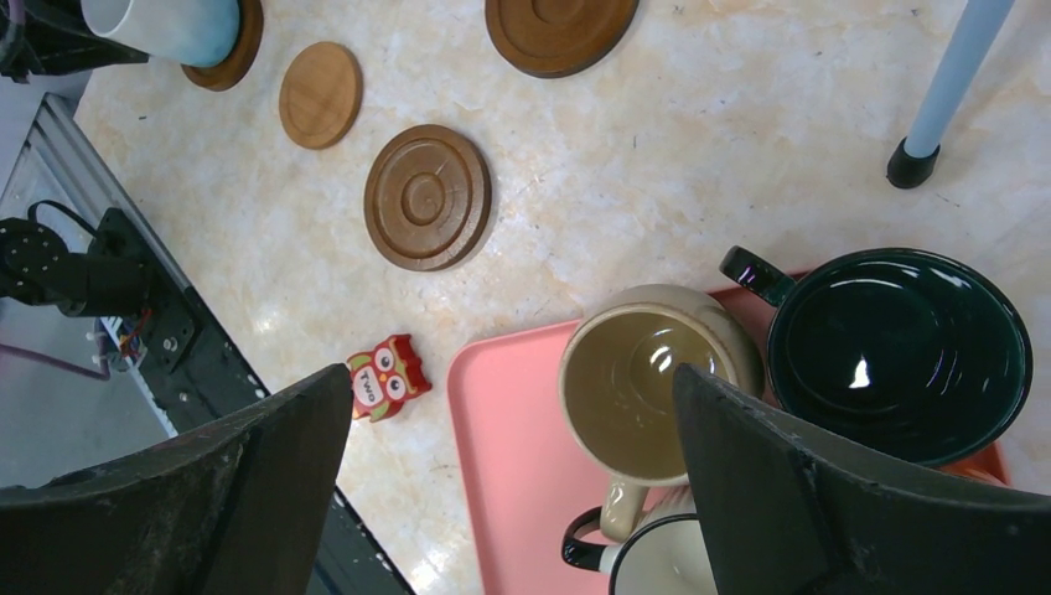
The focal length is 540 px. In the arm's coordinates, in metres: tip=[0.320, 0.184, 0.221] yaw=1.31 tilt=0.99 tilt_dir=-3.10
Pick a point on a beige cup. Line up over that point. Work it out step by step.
Beige cup: pixel (658, 327)
Where the gripper would land: (629, 354)
Error right in the picture ≈ 0.018 m
Error up in the picture ≈ 0.014 m
Picture right, in the arm's axes = (cos(yaw), sin(yaw)) = (cos(1.31), sin(1.31)) = (0.258, 0.966)
Picture up, in the arm's axes = (-sin(yaw), cos(yaw)) = (-0.966, 0.258)
Move = error right × picture right + error up × picture up = 0.018 × (0.258, 0.966) + 0.014 × (-0.966, 0.258) = (-0.009, 0.021) m
Target = tip + move = (0.320, 0.184) + (-0.009, 0.021) = (0.311, 0.205) m
Distance to move = √((-0.009)² + 0.021²) = 0.023 m
Lined up before the move (within 0.02 m)? 0.023 ≥ 0.02, so no
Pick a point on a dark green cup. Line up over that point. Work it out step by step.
Dark green cup: pixel (899, 350)
Where the gripper would land: (629, 354)
Error right in the picture ≈ 0.129 m
Error up in the picture ≈ 0.004 m
Picture right, in the arm's axes = (cos(yaw), sin(yaw)) = (cos(1.31), sin(1.31)) = (0.258, 0.966)
Picture up, in the arm's axes = (-sin(yaw), cos(yaw)) = (-0.966, 0.258)
Move = error right × picture right + error up × picture up = 0.129 × (0.258, 0.966) + 0.004 × (-0.966, 0.258) = (0.029, 0.126) m
Target = tip + move = (0.320, 0.184) + (0.029, 0.126) = (0.349, 0.310) m
Distance to move = √(0.029² + 0.126²) = 0.129 m
Lined up before the move (within 0.02 m)? 0.129 ≥ 0.02, so no
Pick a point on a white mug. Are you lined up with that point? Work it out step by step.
White mug: pixel (658, 563)
Where the gripper would land: (629, 354)
Error right in the picture ≈ 0.021 m
Error up in the picture ≈ -0.093 m
Picture right, in the arm's axes = (cos(yaw), sin(yaw)) = (cos(1.31), sin(1.31)) = (0.258, 0.966)
Picture up, in the arm's axes = (-sin(yaw), cos(yaw)) = (-0.966, 0.258)
Move = error right × picture right + error up × picture up = 0.021 × (0.258, 0.966) + (-0.093) × (-0.966, 0.258) = (0.095, -0.004) m
Target = tip + move = (0.320, 0.184) + (0.095, -0.004) = (0.415, 0.180) m
Distance to move = √(0.095² + (-0.004)²) = 0.095 m
Lined up (within 0.02 m)? 0.095 ≥ 0.02, so no
